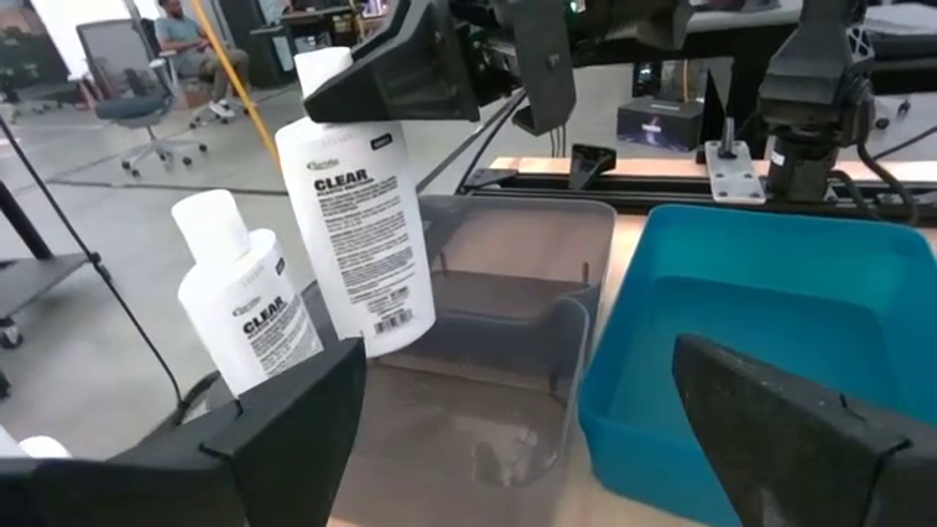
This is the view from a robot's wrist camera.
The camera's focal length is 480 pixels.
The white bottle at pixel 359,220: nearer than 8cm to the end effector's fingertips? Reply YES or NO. NO
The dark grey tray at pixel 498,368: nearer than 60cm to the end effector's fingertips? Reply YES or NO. YES
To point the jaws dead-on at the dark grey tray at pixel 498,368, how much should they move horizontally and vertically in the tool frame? right: 0.8cm / down: 13.2cm
